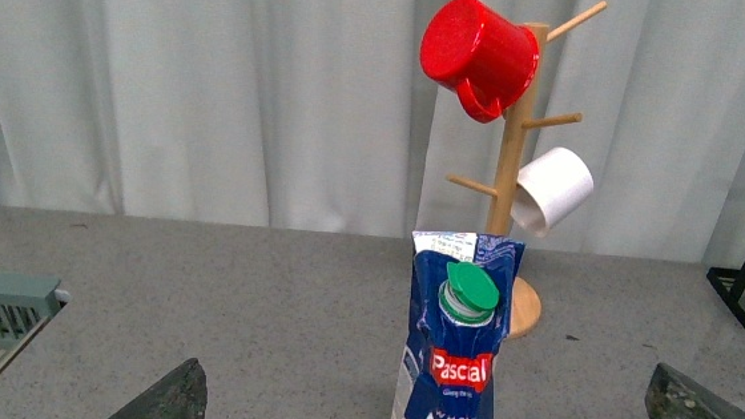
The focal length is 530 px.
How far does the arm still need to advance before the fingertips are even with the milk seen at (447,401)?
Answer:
About 135 mm.
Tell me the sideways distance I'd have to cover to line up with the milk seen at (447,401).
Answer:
Right by 30 mm.
